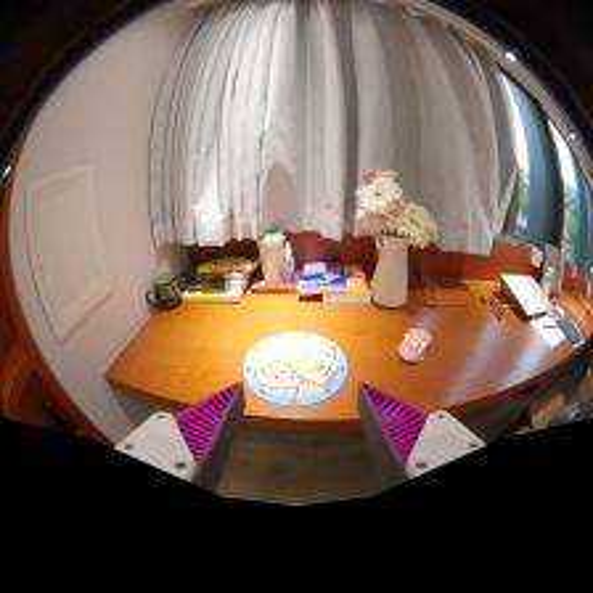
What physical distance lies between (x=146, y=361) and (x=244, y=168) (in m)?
0.577

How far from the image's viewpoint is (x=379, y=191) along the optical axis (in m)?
0.511

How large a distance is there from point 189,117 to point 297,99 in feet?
1.119

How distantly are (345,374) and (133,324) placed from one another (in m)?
0.612

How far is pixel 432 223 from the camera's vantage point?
1.665 feet

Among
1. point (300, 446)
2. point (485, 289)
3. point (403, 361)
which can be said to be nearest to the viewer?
point (403, 361)

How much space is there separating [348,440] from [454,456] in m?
1.192

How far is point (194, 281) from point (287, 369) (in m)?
0.481

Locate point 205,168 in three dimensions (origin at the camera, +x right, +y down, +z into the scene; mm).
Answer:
(-263, -366, 553)

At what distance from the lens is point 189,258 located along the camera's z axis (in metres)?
0.889

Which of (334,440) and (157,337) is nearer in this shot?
(157,337)

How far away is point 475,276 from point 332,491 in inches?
46.29

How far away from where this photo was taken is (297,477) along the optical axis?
0.835 m

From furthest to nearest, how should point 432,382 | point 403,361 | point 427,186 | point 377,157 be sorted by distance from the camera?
point 427,186
point 377,157
point 403,361
point 432,382

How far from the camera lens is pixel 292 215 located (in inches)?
28.41

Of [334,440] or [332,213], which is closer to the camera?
[332,213]

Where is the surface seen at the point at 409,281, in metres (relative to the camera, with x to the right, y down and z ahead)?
(0.426, -0.053, 0.811)

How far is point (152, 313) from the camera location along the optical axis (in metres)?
0.662

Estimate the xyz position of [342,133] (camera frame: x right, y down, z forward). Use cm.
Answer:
(12.6, -44.5, 51.3)

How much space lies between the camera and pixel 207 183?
0.574 m

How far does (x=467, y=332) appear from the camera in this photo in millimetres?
530

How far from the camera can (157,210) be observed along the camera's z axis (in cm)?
61.6

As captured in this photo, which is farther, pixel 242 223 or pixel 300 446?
pixel 300 446
